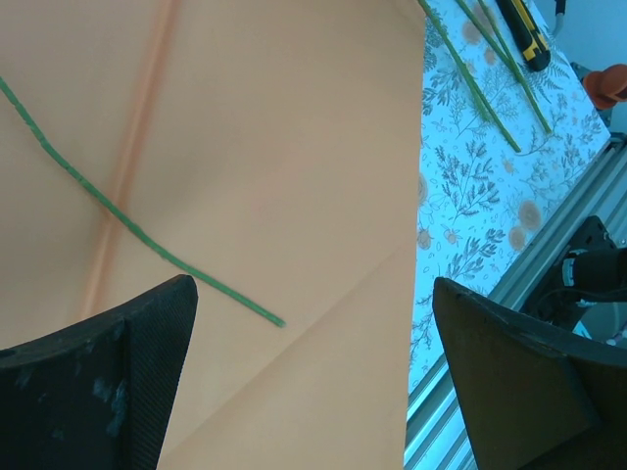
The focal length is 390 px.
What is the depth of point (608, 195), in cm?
55.5
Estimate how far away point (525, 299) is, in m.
0.445
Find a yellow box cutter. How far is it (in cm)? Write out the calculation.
Location: (521, 29)
Endpoints: (513, 38), (537, 26)
Span in the image = sqrt((537 - 513)**2 + (38 - 26)**2) = 27 px
Physical span ~ 3.5 cm
Depth = focal length * physical span / span in the image = 390 * 3.5 / 27 = 50.6 cm
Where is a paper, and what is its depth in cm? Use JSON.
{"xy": [294, 147], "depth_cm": 35.2}
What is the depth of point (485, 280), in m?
0.426
